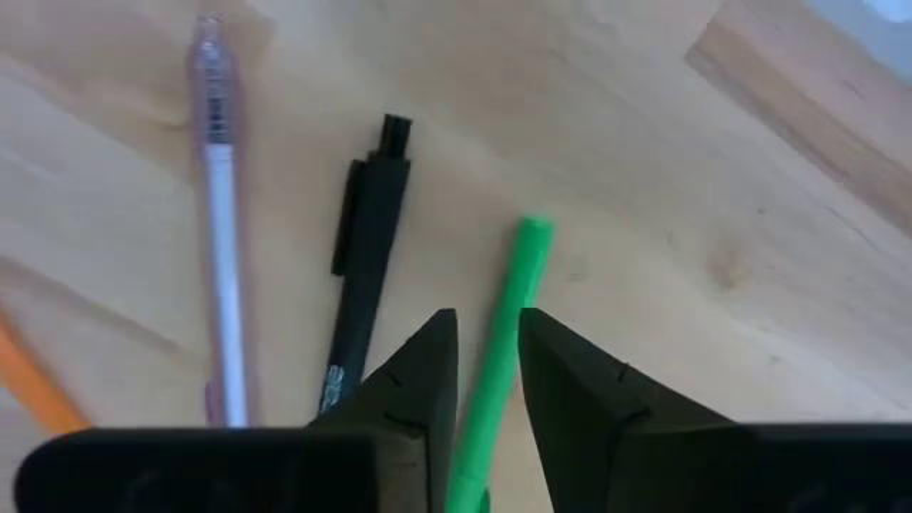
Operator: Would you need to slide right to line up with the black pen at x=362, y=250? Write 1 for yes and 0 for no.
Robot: 0
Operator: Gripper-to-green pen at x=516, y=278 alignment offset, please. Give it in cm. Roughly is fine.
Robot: right: 0, up: 1
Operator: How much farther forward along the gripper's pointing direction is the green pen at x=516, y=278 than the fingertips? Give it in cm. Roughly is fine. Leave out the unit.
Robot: 1
